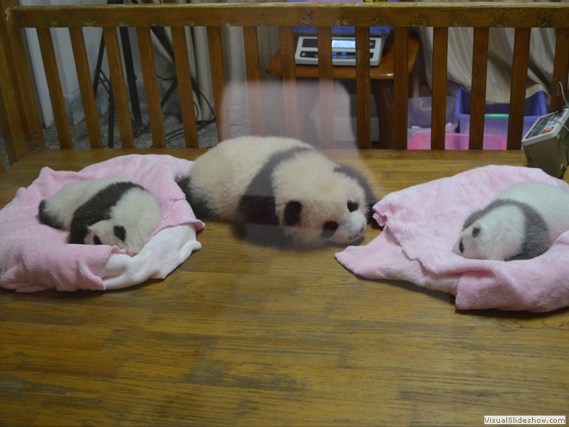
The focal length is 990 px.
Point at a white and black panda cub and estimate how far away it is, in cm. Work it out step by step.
Pixel: (279, 192)
Edge pixels: (179, 178), (370, 211)
Apparent span = √((370 - 179)² + (211 - 178)²) = 194 px
True span ≈ 56.2 cm
Depth = focal length · true span / apparent span = 990 · 56.2 / 194 = 286.8 cm
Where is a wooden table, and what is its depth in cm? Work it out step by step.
Pixel: (375, 76)
Edge pixels: (267, 65), (410, 89)
Apparent span = √((410 - 267)² + (89 - 65)²) = 145 px
True span ≈ 48.7 cm
Depth = focal length · true span / apparent span = 990 · 48.7 / 145 = 332.5 cm
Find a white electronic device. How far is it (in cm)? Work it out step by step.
Pixel: (338, 50)
Edge pixels: (296, 51), (383, 49)
Apparent span = √((383 - 296)² + (51 - 49)²) = 87 px
True span ≈ 28.9 cm
Depth = focal length · true span / apparent span = 990 · 28.9 / 87 = 328.9 cm
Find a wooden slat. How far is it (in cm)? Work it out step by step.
Pixel: (438, 87)
Edge pixels: (438, 148), (439, 27)
Apparent span = √((439 - 438)² + (148 - 27)²) = 121 px
True span ≈ 39.8 cm
Depth = focal length · true span / apparent span = 990 · 39.8 / 121 = 325.6 cm
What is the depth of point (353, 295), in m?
2.667
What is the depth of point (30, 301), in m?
2.721
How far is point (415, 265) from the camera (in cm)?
269.3
